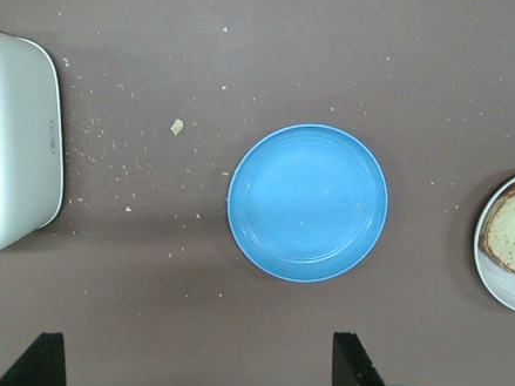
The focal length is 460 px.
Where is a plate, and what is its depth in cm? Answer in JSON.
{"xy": [307, 195], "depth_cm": 57.8}
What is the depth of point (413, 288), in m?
0.60
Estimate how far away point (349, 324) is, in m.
0.61
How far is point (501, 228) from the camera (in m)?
0.57
